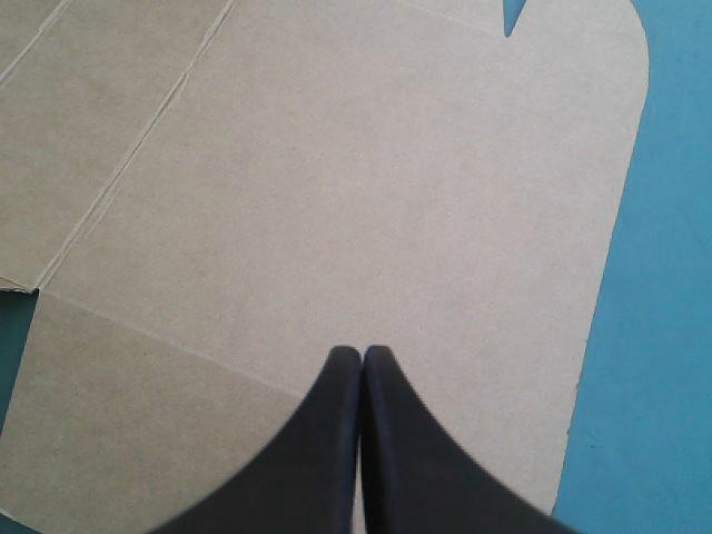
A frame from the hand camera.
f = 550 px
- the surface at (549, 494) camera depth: 0.273 metres
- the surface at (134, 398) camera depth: 0.275 metres
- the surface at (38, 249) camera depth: 0.300 metres
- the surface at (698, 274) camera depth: 0.326 metres
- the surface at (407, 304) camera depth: 0.305 metres
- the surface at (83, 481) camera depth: 0.259 metres
